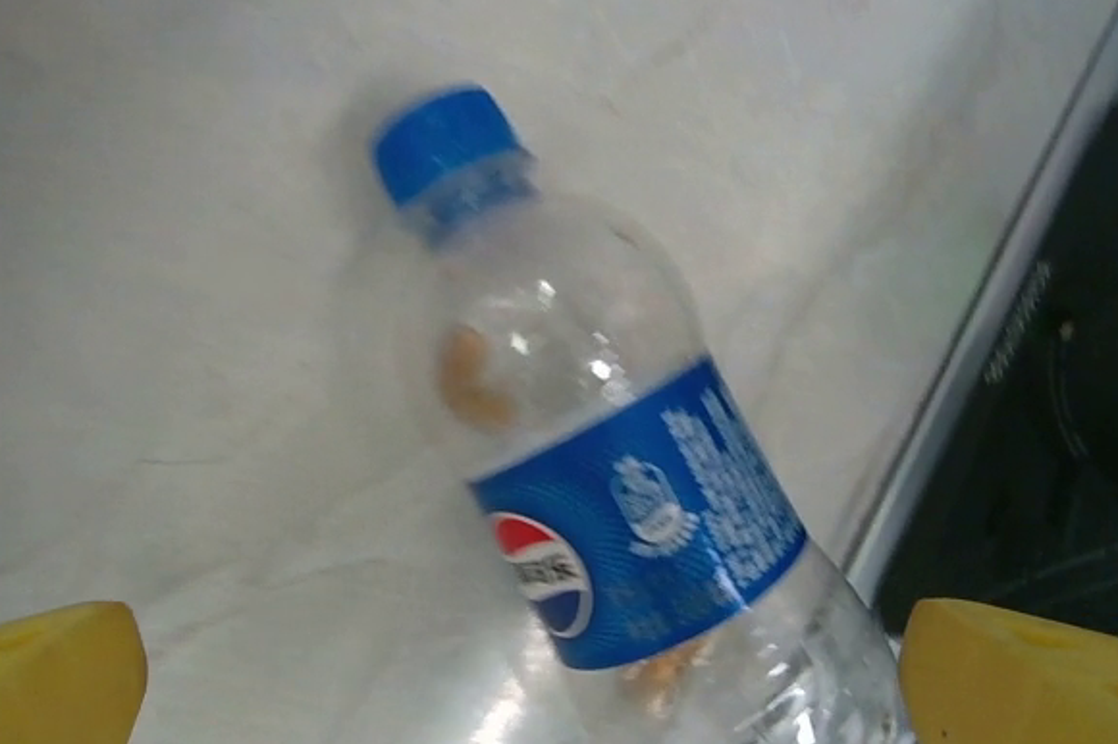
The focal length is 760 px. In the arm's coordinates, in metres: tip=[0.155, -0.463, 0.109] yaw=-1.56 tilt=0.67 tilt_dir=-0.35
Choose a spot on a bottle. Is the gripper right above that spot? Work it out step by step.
Bottle: at (729, 664)
Going straight down, the gripper lands at: (418, 570)
Gap right in the picture: about 0.049 m
Gap up in the picture: about -0.013 m
Picture right, in the arm's axes = (cos(yaw), sin(yaw)) = (cos(-1.56), sin(-1.56)) = (0.011, -1.000)
Picture up, in the arm's axes = (-sin(yaw), cos(yaw)) = (1.000, 0.011)
Move = gap right * picture right + gap up * picture up = 0.049 * (0.011, -1.000) + (-0.013) * (1.000, 0.011) = (-0.012, -0.049) m
New position = tip + move = (0.155, -0.463) + (-0.012, -0.049) = (0.143, -0.512) m
Distance to move = sqrt((-0.012)^2 + (-0.049)^2) = 0.050 m
Lined up (within 0.02 m)? 0.050 >= 0.02, so no
